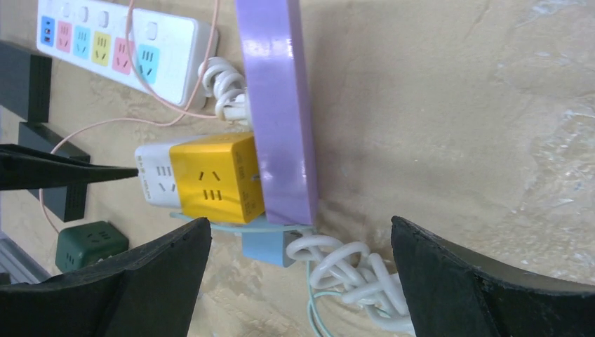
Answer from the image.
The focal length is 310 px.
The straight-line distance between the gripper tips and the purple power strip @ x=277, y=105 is 3.0in.
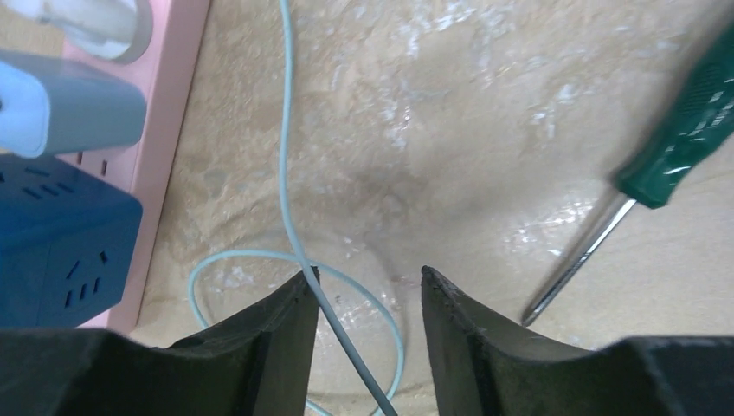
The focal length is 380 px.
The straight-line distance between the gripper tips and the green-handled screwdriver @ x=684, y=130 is 5.0in.
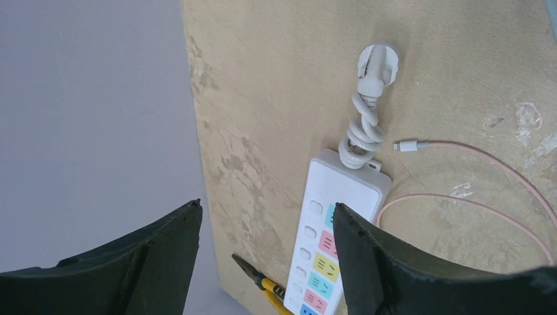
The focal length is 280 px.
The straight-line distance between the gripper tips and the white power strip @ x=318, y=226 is 7.5in.
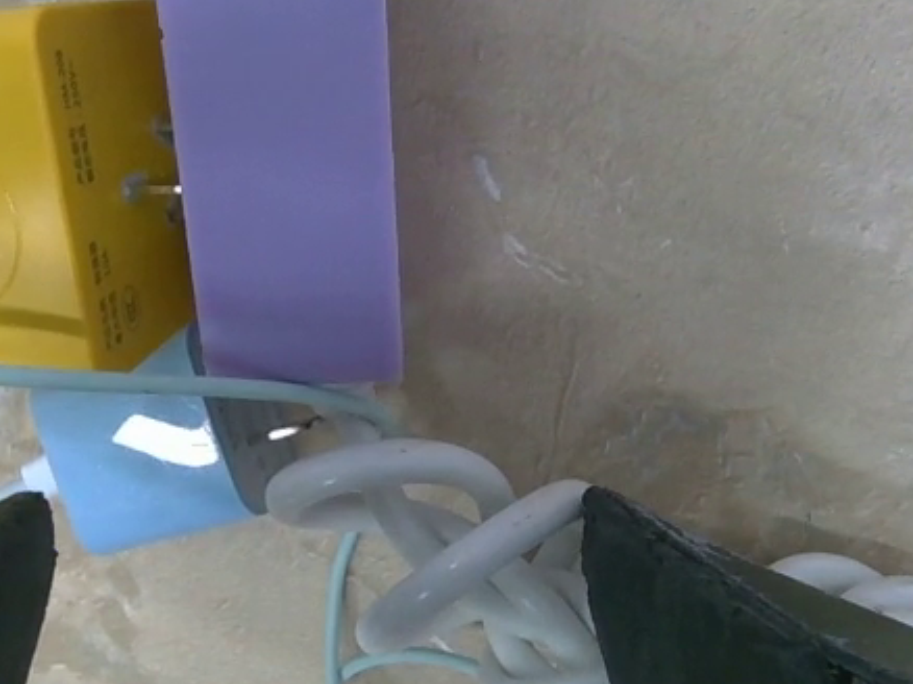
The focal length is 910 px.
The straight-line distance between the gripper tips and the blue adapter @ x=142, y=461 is 1.9in.
